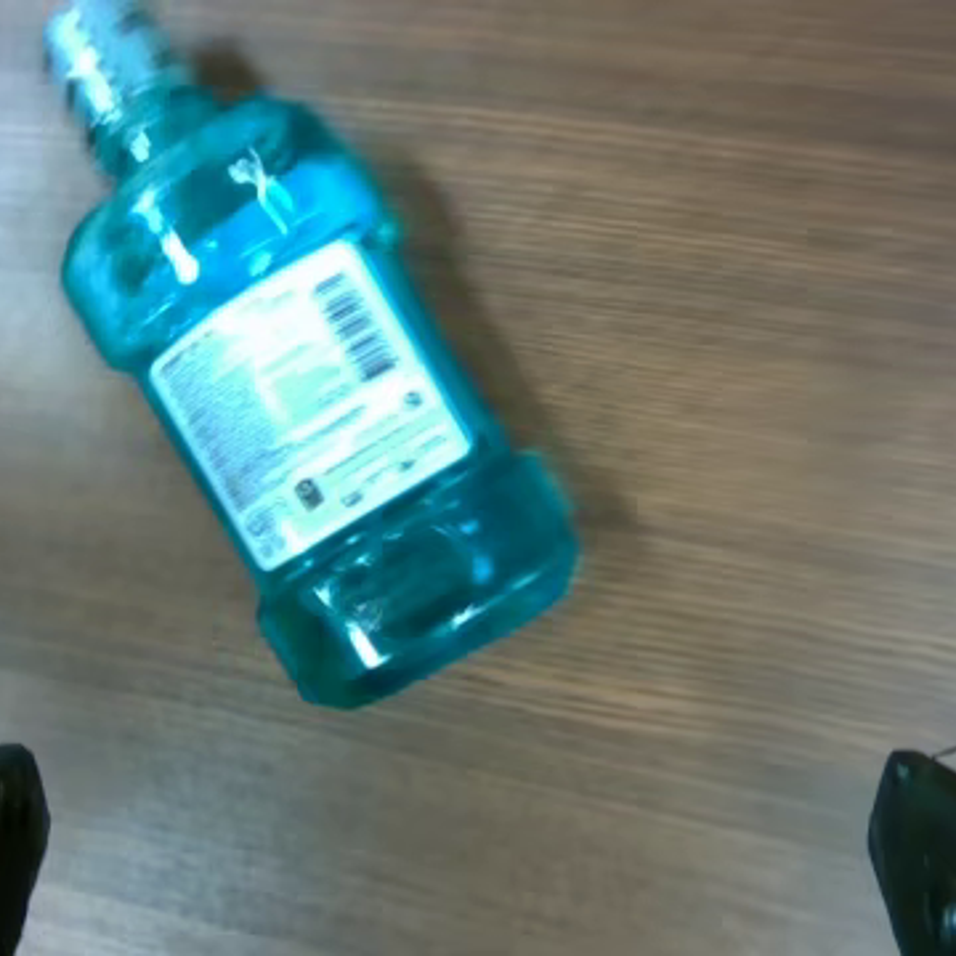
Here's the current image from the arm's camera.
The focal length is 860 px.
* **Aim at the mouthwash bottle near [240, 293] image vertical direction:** up
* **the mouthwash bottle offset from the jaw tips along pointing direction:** 0.12 m
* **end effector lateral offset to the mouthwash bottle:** left: 0.05 m
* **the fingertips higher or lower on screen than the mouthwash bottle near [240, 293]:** lower
